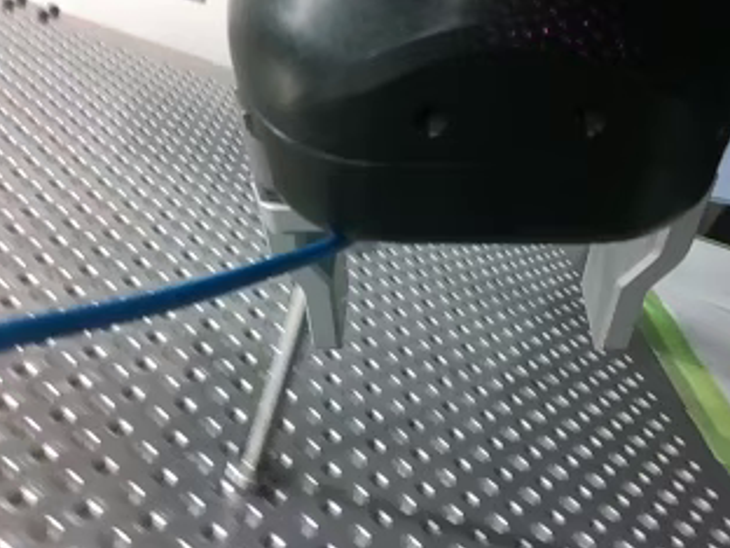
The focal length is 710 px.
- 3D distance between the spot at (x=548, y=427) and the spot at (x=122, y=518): 21.0 centimetres
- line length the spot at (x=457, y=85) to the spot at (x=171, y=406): 23.9 centimetres
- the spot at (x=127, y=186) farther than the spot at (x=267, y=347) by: 9.8 centimetres
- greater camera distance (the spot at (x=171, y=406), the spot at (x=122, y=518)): the spot at (x=171, y=406)
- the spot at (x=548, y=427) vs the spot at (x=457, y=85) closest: the spot at (x=457, y=85)
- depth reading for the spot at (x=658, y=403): 41.6 centimetres
